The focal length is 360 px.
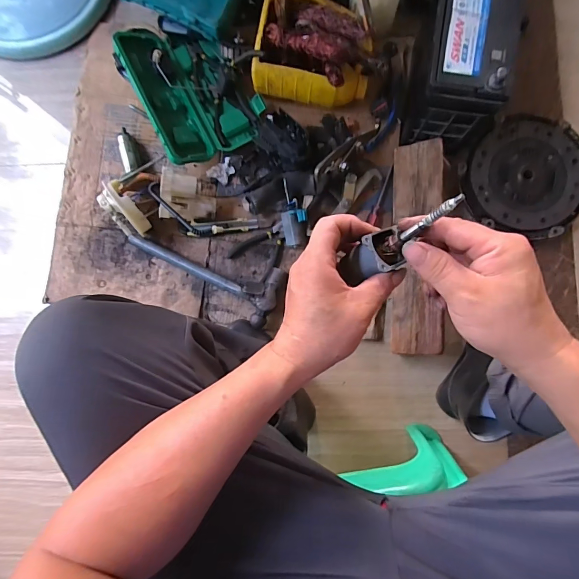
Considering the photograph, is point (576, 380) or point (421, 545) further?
point (421, 545)

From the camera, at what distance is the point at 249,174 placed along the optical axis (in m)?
0.748

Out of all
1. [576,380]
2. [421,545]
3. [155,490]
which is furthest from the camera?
[421,545]

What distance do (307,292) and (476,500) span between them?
282mm

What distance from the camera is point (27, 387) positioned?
32.7 cm

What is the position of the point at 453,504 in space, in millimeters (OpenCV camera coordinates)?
(167, 219, 366)

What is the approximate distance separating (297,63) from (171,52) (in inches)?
10.73

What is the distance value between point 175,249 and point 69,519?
0.548m

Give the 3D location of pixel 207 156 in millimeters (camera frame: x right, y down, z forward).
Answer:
(-163, -264, 717)

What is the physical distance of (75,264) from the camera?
2.490 feet

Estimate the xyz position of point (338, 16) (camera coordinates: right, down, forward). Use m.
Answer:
(0.088, -0.489, 0.647)

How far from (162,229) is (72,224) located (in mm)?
196

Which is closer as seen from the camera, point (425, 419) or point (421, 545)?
point (421, 545)

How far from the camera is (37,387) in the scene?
0.326 m

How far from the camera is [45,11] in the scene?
794 mm

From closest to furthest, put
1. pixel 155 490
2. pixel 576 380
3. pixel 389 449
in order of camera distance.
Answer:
pixel 576 380
pixel 155 490
pixel 389 449

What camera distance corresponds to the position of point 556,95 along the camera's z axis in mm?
754

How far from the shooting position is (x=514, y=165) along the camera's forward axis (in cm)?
70.2

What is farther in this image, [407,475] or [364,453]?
[364,453]

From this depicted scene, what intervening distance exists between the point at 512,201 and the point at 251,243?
0.518 metres

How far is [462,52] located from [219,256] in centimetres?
54.1

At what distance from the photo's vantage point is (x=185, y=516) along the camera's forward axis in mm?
278

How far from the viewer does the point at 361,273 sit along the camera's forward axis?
31.1cm
